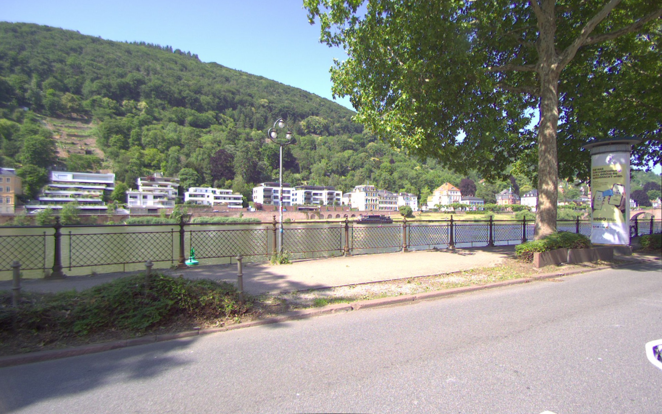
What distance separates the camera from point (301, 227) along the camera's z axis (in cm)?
1037

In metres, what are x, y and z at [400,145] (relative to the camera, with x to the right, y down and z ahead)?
(2.07, -1.90, 10.53)

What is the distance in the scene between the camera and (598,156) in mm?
13234

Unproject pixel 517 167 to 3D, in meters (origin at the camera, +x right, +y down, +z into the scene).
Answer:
(13.36, -2.92, 24.65)

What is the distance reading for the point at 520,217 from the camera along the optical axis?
635 inches

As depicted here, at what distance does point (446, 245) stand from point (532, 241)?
4.18m

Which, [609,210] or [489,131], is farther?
[609,210]

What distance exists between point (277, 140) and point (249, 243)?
2.87 m

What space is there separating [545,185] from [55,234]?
1365 cm

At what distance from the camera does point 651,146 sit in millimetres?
26140

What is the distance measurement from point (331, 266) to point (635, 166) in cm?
2503

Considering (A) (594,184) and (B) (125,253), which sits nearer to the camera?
(B) (125,253)

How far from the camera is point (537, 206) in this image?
448 inches

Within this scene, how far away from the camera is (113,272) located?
778cm

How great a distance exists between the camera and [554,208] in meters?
11.4

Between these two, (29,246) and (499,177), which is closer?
(29,246)

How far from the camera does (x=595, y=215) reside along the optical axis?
43.9 ft

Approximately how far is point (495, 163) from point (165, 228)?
16.0m

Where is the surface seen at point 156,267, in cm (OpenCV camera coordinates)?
(-439, 139, 842)

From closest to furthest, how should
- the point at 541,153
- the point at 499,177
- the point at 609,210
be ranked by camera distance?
the point at 541,153 < the point at 609,210 < the point at 499,177

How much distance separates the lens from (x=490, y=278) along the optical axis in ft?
26.1

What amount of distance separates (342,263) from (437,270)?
2472 millimetres

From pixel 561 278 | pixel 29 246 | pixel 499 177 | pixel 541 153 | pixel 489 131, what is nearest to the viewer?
pixel 29 246
